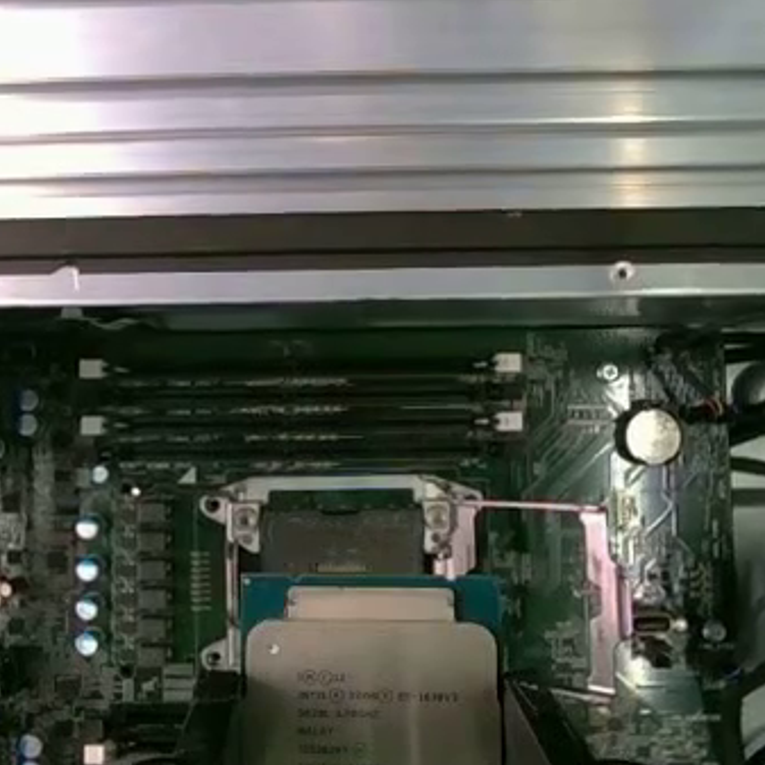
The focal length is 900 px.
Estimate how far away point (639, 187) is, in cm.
35.6
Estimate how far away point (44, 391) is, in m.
0.333
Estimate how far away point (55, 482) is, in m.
0.331
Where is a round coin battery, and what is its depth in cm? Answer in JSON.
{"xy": [643, 430], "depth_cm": 32.5}
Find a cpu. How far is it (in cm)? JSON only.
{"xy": [371, 711], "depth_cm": 15.3}
